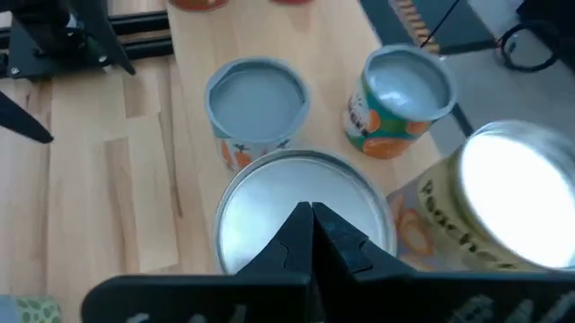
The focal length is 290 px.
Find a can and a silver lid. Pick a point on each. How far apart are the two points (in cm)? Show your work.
Can: pixel (404, 97), depth ≈ 20.1 cm
Silver lid: pixel (517, 157), depth ≈ 13.6 cm
Offset across the image ≈ 5.1 cm
Depth offset = 20.1 − 13.6 = 6.5 cm
Straight-line distance = √(offset across the image² + depth offset²) = √(5.1² + 6.5²) = 8.3 cm
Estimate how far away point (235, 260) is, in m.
0.105
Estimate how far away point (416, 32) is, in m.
1.578
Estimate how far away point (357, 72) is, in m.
0.268
